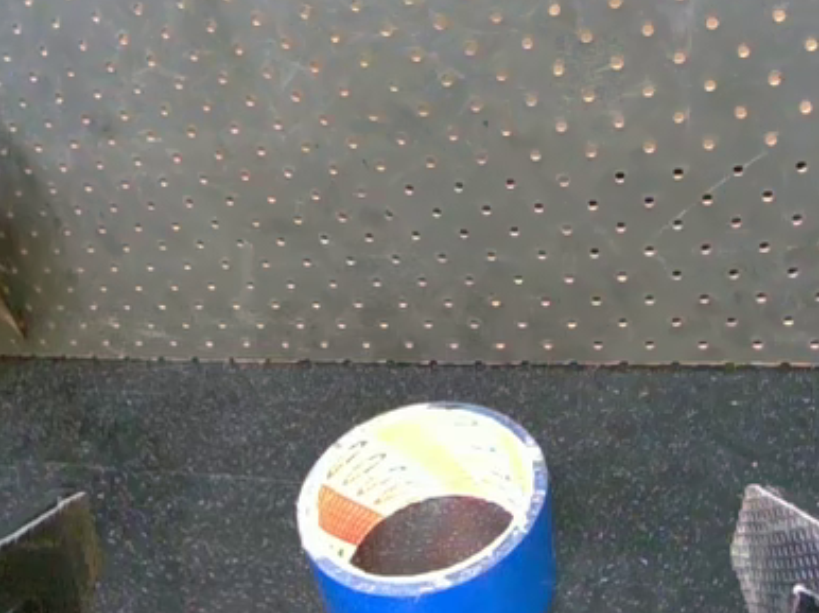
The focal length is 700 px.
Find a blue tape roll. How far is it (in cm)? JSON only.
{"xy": [459, 611], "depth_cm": 22.1}
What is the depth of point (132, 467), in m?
0.362
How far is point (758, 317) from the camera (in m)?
0.339
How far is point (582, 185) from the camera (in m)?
0.333
